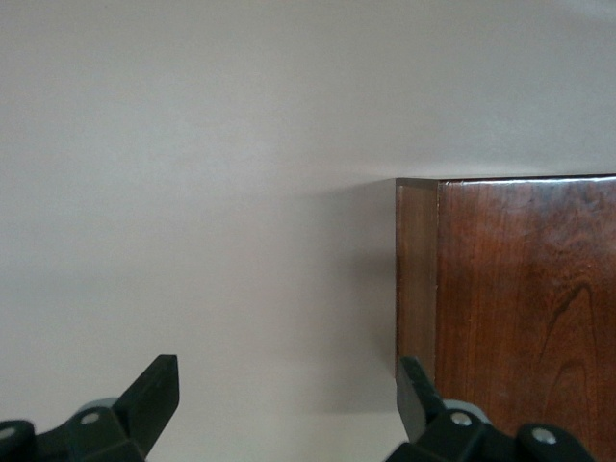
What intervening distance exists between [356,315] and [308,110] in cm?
34.1

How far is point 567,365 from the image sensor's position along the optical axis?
1.346 ft

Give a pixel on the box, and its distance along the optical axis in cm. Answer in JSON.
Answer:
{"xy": [501, 289], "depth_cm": 39.7}

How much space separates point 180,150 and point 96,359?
1.288 feet

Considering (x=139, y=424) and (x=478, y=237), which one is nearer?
(x=139, y=424)

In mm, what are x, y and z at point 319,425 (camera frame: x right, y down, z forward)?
(14, 338, 658)

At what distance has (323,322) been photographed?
2.062 ft

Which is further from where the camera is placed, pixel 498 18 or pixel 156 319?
pixel 156 319

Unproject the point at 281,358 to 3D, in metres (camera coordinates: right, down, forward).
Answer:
(-0.051, 0.212, 0.640)

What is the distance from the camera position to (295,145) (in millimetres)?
585

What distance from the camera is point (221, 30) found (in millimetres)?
561

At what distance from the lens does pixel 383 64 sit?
565 mm

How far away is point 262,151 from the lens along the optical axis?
58.7 cm

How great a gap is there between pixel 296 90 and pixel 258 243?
0.812 ft

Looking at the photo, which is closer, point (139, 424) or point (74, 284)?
point (139, 424)

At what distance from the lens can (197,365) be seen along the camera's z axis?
2.112 ft

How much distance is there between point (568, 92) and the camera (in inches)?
22.32

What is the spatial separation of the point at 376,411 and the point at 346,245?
0.302 m
